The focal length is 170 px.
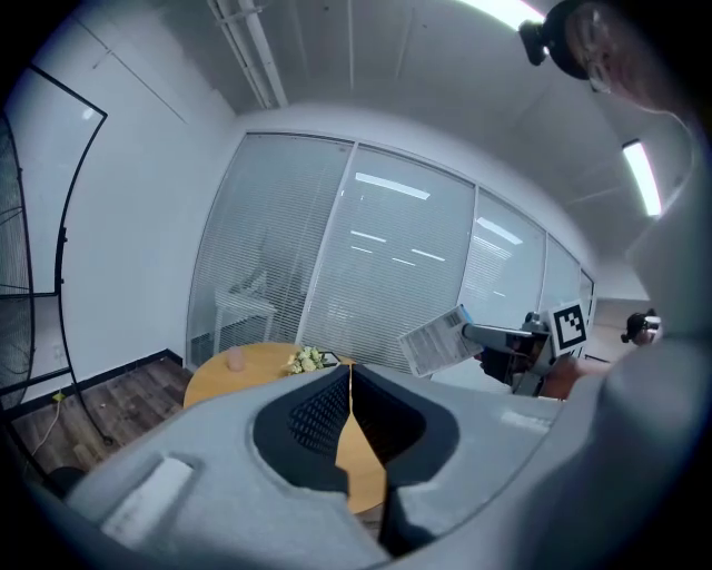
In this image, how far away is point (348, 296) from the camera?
1.236 meters

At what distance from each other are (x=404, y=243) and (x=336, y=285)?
611 millimetres

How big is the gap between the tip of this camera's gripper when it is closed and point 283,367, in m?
0.891

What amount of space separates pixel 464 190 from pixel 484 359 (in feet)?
5.242

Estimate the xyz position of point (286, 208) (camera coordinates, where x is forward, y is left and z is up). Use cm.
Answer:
(122.8, 55.1, 59.9)

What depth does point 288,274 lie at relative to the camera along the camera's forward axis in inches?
48.49

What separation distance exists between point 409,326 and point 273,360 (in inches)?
38.57

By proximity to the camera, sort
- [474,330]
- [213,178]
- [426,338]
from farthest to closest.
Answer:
[213,178], [426,338], [474,330]

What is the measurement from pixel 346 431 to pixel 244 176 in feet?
6.412

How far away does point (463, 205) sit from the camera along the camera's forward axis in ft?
4.094

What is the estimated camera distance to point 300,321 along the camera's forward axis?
3.994ft

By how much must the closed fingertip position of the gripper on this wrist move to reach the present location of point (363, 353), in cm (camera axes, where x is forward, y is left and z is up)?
(113.0, -5.5, -49.3)

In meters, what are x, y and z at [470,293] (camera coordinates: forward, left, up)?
(1.249, -0.967, -0.086)

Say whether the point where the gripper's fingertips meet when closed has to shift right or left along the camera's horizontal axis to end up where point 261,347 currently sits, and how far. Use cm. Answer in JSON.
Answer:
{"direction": "left", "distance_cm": 58.2}

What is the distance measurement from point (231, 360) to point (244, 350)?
0.216 metres

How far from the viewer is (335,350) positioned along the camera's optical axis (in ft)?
4.056

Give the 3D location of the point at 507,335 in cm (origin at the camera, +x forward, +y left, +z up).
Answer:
(17.9, -21.1, -7.3)

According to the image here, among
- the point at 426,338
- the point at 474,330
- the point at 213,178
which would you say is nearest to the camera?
the point at 474,330

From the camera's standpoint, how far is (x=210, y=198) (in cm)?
118.4

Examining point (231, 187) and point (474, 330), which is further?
point (231, 187)

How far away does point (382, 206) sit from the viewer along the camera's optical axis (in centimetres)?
123.6

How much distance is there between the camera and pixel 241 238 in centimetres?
122.4

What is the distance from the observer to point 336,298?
123.4cm

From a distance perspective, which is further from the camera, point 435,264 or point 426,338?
point 435,264

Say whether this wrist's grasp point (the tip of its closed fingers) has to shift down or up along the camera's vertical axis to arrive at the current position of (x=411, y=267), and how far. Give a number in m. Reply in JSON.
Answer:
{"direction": "up", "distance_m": 0.171}

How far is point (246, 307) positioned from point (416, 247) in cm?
145.1

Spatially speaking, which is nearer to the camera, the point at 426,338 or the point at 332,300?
the point at 426,338
